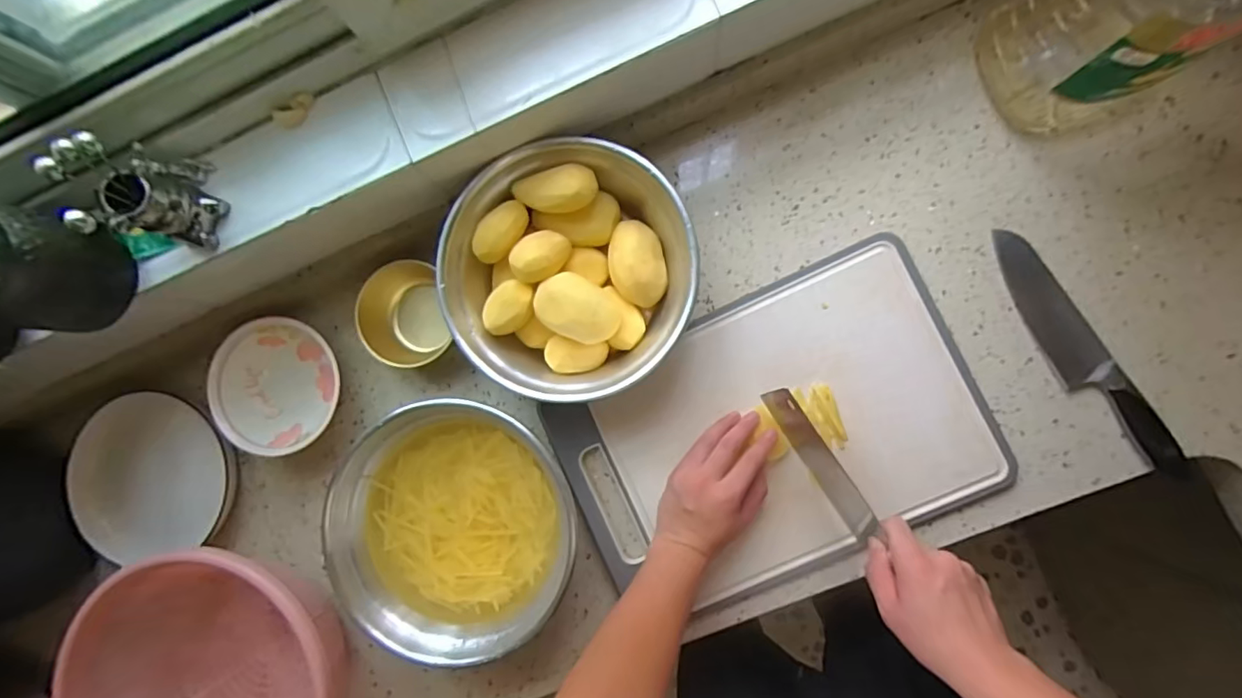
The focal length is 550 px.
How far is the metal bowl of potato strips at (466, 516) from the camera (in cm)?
57.6
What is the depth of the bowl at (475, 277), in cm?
57.5
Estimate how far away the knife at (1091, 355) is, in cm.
55.3
